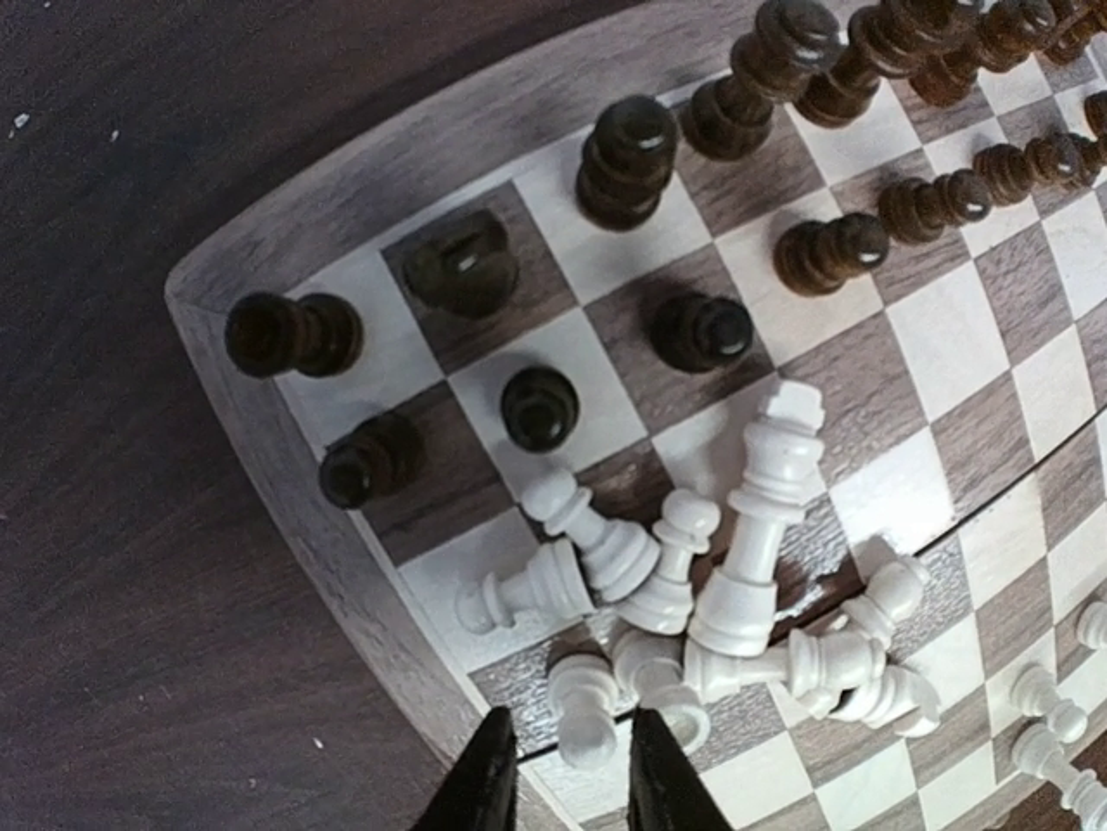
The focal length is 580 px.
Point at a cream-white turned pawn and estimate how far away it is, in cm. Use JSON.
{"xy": [547, 587], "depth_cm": 10.7}
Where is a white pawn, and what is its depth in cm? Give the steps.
Location: (659, 606)
Edge pixels: (645, 628), (704, 499)
Apparent span = √((704 - 645)² + (628 - 499)²) = 142 px
Physical span ≈ 2.8 cm
Depth = focal length · physical span / apparent span = 580 · 2.8 / 142 = 11.4 cm
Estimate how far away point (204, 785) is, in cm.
15.9
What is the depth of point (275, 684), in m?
0.153
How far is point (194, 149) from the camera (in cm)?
12.7
